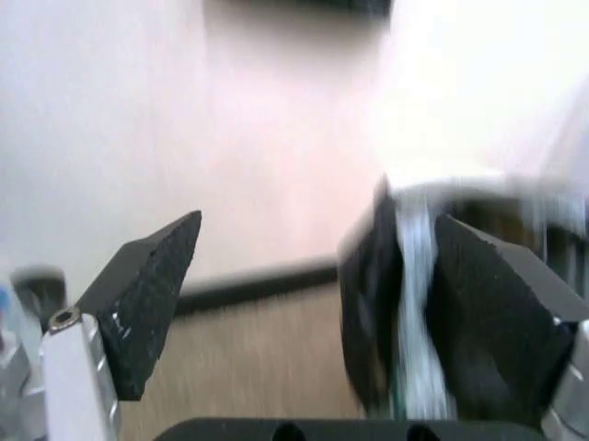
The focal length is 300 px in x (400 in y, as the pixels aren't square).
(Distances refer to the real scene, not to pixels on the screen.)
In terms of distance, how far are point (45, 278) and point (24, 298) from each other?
0.105 feet

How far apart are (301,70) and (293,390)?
0.384m

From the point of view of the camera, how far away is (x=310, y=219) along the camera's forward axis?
1.954 feet

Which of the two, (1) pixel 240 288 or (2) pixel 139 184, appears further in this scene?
(1) pixel 240 288

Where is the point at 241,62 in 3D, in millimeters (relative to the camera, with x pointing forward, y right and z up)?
(444, -79, 180)

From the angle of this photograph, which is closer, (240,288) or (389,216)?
(389,216)

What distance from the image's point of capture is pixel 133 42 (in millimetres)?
382

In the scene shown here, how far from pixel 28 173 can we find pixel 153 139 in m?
0.154

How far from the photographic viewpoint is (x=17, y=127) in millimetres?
362

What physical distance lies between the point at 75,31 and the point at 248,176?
0.267m

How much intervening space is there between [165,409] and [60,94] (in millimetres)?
339

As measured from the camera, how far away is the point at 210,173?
481 millimetres

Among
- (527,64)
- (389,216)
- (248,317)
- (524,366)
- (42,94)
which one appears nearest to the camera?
(524,366)

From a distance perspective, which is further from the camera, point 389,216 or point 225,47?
point 225,47

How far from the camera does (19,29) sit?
33.5 cm

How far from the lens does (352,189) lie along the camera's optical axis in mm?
614

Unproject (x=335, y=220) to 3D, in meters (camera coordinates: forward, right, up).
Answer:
(0.623, 0.086, 0.004)

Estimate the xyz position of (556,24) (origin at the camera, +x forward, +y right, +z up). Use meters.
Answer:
(0.700, 0.613, 0.349)

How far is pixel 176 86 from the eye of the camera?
0.419m

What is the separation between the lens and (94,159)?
0.406m

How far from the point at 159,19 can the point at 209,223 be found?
23.7cm

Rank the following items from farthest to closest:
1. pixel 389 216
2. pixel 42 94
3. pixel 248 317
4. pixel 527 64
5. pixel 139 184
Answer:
pixel 527 64 → pixel 248 317 → pixel 139 184 → pixel 42 94 → pixel 389 216

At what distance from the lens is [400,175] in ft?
2.157
